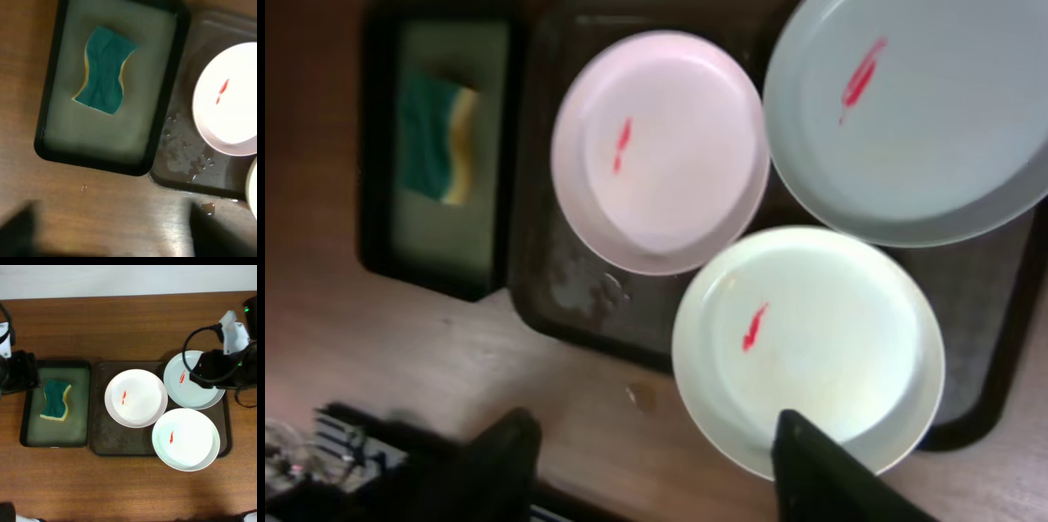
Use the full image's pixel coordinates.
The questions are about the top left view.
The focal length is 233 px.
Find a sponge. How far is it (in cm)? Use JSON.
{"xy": [103, 69], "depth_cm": 34.0}
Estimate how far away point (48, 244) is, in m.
0.417
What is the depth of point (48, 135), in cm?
37.7
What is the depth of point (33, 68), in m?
0.361
